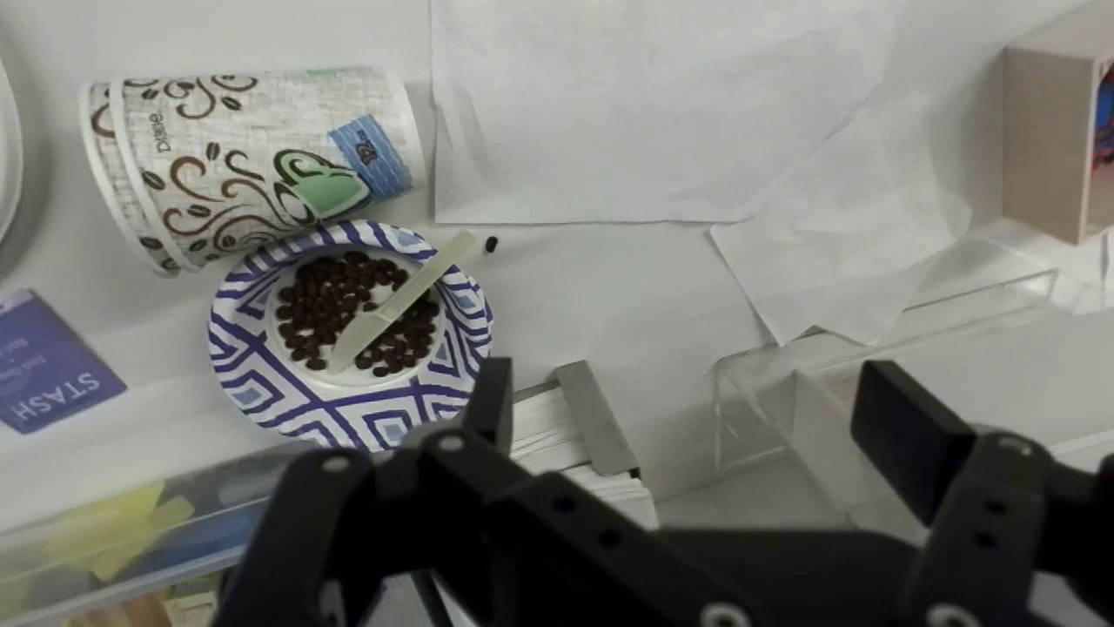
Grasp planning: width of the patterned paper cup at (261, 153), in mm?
68 millimetres
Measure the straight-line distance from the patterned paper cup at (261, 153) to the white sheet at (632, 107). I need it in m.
0.204 metres
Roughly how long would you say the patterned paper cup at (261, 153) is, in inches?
4.5 inches
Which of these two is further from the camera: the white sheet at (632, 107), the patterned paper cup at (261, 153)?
the white sheet
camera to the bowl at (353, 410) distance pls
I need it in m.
0.395 metres
